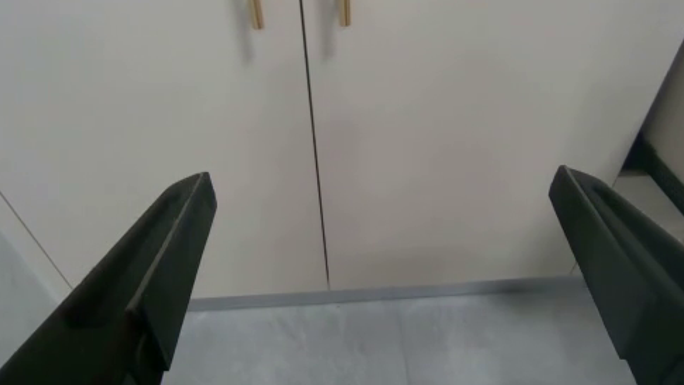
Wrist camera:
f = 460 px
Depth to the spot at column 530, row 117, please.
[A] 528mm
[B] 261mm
A

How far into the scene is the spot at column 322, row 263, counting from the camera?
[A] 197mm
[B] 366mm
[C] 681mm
C

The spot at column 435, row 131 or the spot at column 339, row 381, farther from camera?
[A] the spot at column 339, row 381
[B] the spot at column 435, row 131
A

